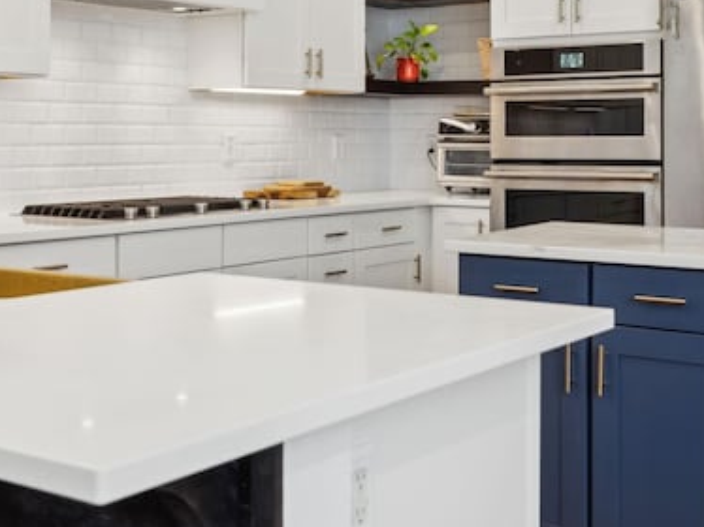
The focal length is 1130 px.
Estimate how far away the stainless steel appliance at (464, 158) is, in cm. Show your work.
Opposite edges: (461, 113), (460, 193)
Physical size ≈ 38.2 cm
Apparent size = sqrt((461 - 460)^2 + (193 - 113)^2) = 80 px
Distance from the camera = focal length * physical size / apparent size = 1130 * 38.2 / 80 = 539.6 cm
